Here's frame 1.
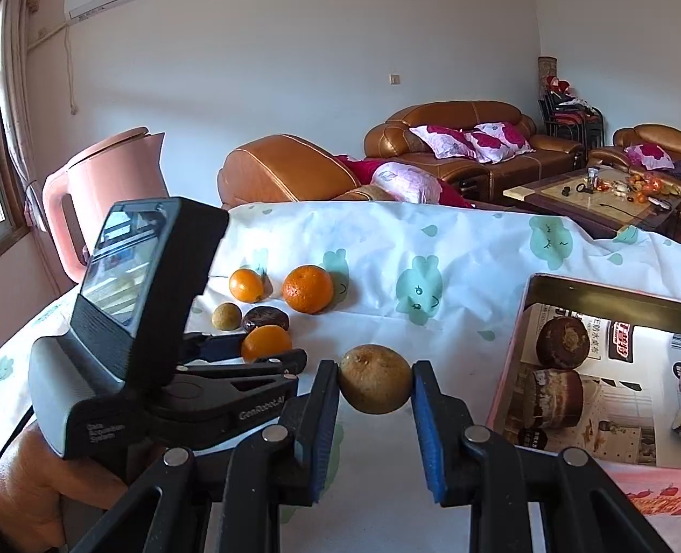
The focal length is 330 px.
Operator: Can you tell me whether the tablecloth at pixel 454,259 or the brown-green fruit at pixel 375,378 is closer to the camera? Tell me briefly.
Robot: The brown-green fruit is closer to the camera.
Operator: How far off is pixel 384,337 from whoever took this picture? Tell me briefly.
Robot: 25.7 centimeters.
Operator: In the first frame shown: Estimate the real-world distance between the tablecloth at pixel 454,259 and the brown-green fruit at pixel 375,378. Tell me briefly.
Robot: My estimate is 18.9 centimeters.
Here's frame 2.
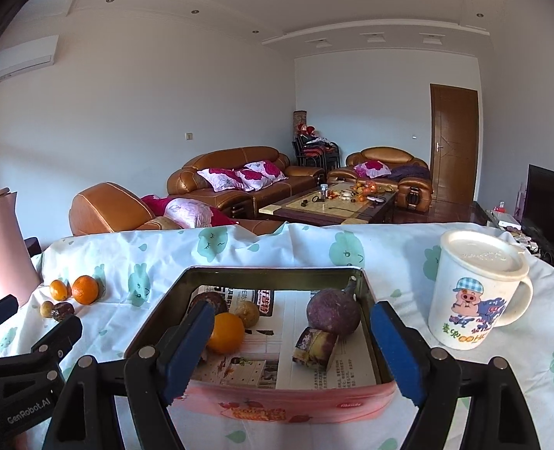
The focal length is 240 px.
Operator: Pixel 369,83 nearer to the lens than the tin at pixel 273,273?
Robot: No
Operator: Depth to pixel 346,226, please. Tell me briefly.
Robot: About 30.8 centimeters from the camera.
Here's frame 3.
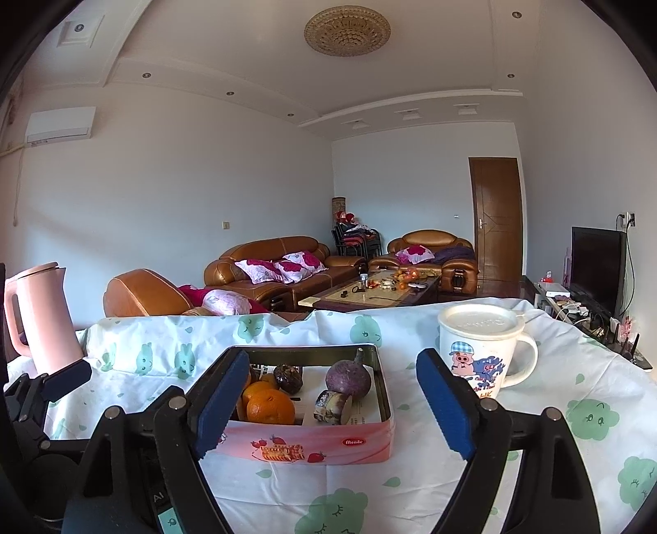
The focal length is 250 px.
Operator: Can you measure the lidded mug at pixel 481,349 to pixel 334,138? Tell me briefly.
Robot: The distance is about 512.5 centimeters.
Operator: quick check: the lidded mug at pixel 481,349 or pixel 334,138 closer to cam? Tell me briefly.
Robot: The lidded mug at pixel 481,349 is closer.
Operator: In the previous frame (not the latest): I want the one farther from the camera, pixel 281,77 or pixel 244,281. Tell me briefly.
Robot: Farther: pixel 281,77
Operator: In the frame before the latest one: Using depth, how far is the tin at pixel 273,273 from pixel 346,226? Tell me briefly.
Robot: 12.0 centimeters or so.
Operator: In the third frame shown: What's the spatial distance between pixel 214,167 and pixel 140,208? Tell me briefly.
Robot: They're about 107.9 centimeters apart.
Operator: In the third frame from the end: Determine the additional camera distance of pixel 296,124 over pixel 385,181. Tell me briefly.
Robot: Roughly 97.7 centimeters farther from the camera.
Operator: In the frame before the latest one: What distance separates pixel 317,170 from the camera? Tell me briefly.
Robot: Its depth is about 361.0 centimeters.
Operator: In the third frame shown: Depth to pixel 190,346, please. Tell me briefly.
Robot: The camera is 34.6 centimeters from pixel 190,346.
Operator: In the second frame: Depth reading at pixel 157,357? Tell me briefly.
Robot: That's 6.7 centimeters.
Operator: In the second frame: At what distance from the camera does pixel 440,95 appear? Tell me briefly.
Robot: 295.0 centimeters.
